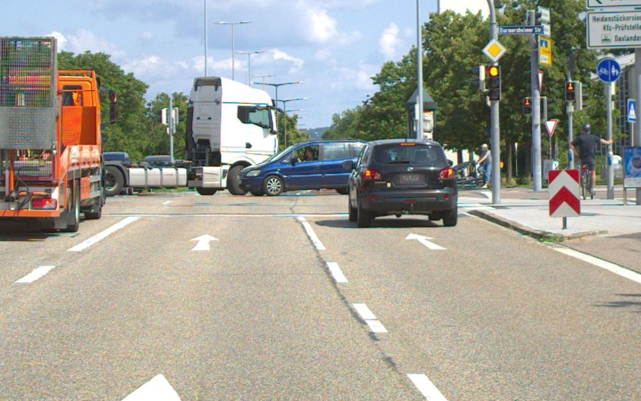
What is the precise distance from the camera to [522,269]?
2421cm

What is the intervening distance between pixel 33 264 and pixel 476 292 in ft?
21.9

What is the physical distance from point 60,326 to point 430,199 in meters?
18.8

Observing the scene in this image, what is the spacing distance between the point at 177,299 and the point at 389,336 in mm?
3981

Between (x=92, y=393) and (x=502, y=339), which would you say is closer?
(x=92, y=393)

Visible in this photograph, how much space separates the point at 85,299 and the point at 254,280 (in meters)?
3.20

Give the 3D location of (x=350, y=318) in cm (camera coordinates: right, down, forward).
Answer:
(27, 105, 1758)

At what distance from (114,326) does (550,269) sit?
9.00 meters

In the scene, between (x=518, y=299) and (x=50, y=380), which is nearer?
(x=50, y=380)

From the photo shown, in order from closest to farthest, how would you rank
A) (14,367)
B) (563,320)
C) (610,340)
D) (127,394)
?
(127,394), (14,367), (610,340), (563,320)

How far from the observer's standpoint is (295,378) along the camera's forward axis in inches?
514

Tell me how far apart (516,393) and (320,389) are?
1.23 m

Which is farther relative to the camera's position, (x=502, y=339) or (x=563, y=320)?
(x=563, y=320)

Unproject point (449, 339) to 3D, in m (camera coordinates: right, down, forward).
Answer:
(1.03, 1.10, 15.84)

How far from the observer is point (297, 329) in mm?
16580

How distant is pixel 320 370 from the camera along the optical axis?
44.4 feet

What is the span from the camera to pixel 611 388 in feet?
41.9

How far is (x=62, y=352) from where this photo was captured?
1445 cm

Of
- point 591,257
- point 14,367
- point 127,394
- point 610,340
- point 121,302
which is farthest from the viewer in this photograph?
point 591,257

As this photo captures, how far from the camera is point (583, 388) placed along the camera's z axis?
42.0 ft

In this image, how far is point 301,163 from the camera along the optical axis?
2278 inches

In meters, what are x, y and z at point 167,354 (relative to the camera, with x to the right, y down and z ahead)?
(-1.12, 1.13, 14.50)

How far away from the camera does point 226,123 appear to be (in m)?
64.2
